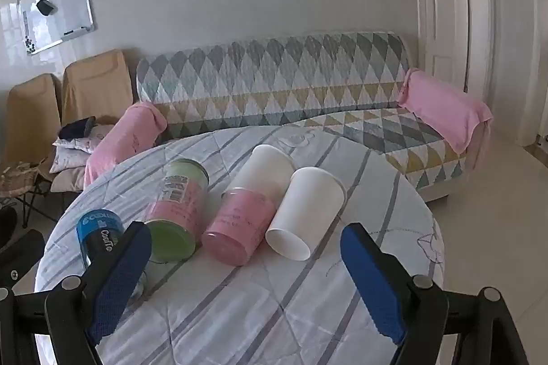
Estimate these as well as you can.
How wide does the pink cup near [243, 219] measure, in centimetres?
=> roughly 5.4 centimetres
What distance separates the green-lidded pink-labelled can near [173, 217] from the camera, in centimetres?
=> roughly 27.8 centimetres
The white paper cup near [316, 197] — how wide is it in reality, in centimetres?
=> roughly 5.7 centimetres
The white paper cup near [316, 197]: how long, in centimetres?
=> roughly 10.2 centimetres
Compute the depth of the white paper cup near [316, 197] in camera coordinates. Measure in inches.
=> roughly 11.0 inches
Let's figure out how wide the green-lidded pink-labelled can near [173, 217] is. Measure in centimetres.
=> roughly 6.1 centimetres
